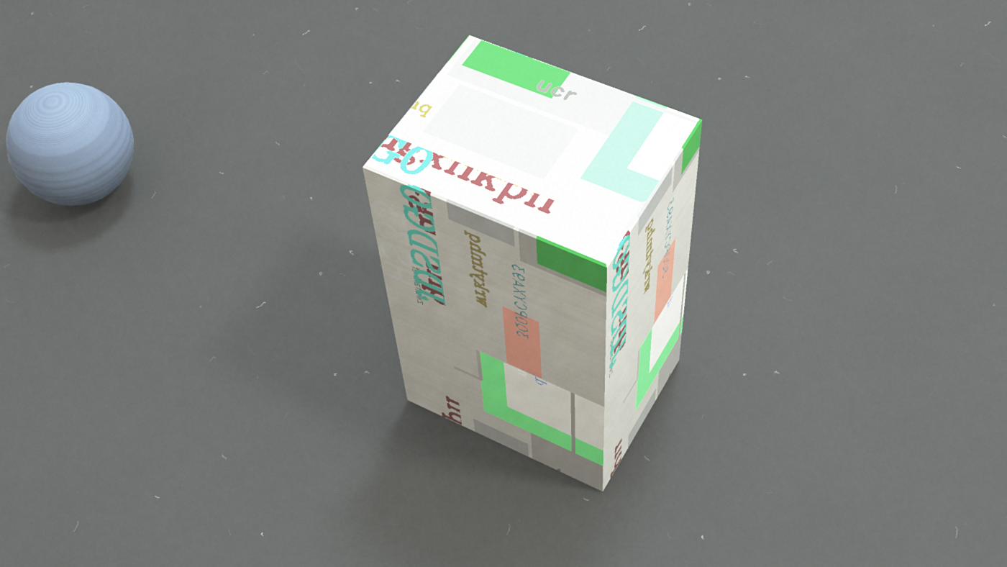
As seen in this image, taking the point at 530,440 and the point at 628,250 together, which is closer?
the point at 628,250

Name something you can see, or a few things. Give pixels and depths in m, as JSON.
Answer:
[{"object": "box", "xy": [536, 254], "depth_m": 0.458}]

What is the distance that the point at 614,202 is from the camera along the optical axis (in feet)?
1.502

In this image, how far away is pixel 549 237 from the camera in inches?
17.74

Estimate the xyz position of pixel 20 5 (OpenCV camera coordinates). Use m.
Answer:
(-0.259, -0.149, 0.753)

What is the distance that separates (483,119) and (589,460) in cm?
14.7

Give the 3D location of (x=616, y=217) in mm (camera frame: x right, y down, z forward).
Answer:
(36, -21, 454)

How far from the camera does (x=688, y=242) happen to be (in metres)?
0.531

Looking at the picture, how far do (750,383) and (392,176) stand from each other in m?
0.201

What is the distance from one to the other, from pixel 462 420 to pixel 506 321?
0.091 meters

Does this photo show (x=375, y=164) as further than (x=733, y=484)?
No

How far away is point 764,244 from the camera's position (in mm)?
633

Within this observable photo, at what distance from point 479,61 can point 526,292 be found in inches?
3.39

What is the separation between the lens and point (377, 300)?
24.60 inches

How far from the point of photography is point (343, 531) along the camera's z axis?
55.8 cm

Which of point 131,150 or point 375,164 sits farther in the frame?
point 131,150

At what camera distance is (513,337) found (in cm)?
50.7

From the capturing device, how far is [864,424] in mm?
576
